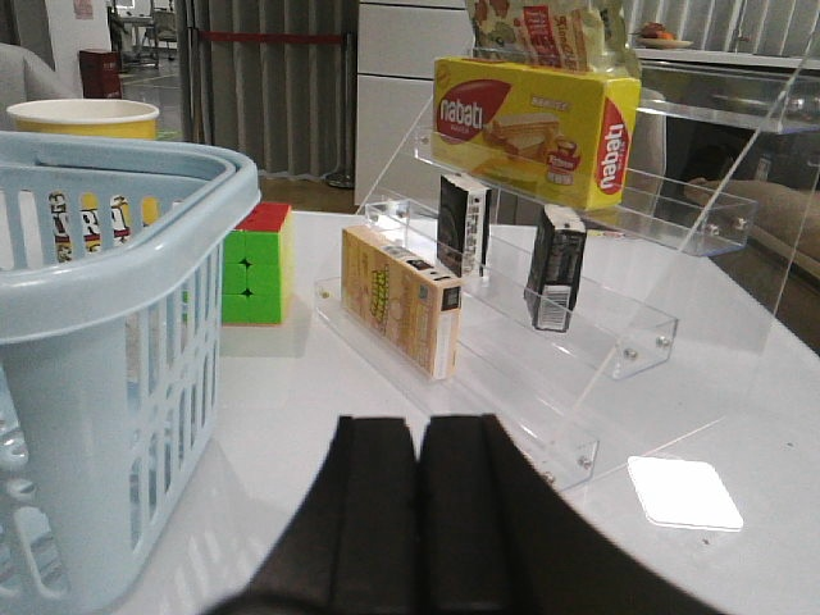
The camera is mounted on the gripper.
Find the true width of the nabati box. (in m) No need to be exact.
about 0.09 metres
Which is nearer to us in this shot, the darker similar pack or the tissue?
the darker similar pack
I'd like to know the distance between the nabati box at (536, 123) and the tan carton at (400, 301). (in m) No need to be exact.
about 0.17 metres
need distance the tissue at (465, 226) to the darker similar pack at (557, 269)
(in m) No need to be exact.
about 0.10 metres
